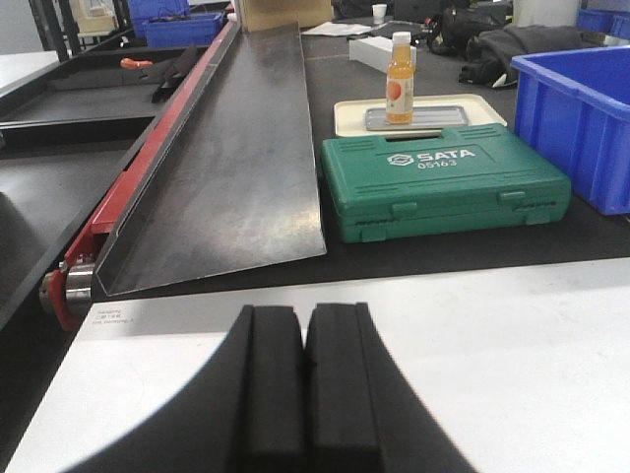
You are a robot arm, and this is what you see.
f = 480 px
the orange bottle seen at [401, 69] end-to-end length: 19.7 centimeters
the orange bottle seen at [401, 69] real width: 5.6 centimeters
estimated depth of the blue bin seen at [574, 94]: 73.1 centimeters
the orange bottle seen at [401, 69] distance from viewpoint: 107.4 centimeters
